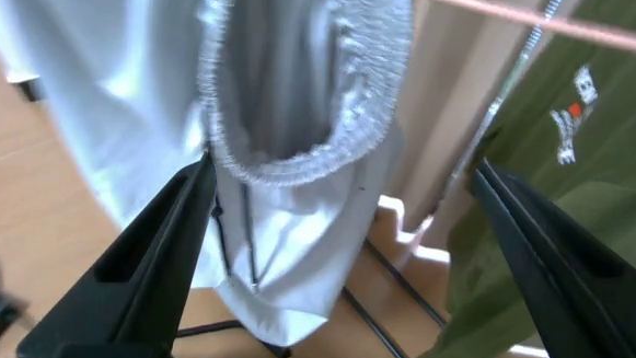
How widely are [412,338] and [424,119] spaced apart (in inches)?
22.46

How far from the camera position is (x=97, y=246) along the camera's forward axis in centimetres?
101.1

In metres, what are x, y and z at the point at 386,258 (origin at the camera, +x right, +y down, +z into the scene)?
(0.204, 0.238, 1.046)

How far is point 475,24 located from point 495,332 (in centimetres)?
50.3

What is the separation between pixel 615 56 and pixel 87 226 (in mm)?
1228

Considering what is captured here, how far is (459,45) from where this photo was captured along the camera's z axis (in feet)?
2.170

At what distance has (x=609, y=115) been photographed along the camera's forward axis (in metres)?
0.337

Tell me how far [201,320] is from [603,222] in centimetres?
89.1

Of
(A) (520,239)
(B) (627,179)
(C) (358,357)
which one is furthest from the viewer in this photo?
(C) (358,357)

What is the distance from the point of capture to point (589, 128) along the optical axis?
35.9cm

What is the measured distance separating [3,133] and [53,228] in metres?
0.480

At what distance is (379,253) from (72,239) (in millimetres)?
893

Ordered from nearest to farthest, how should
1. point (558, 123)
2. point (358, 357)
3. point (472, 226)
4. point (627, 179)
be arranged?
point (627, 179) < point (558, 123) < point (472, 226) < point (358, 357)

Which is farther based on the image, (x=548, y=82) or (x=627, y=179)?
(x=548, y=82)

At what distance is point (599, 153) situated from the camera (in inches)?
13.03

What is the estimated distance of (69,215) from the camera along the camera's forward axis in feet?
3.479

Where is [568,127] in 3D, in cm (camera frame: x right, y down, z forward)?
(28.3, -5.8, 39.7)

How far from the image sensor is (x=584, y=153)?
13.90 inches

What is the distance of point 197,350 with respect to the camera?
2.863 ft

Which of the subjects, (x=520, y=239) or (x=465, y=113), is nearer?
(x=520, y=239)

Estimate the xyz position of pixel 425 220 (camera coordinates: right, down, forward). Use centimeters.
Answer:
(32.8, 12.9, 108.2)

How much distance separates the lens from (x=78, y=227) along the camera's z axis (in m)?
1.038

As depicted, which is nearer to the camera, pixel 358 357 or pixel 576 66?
pixel 576 66
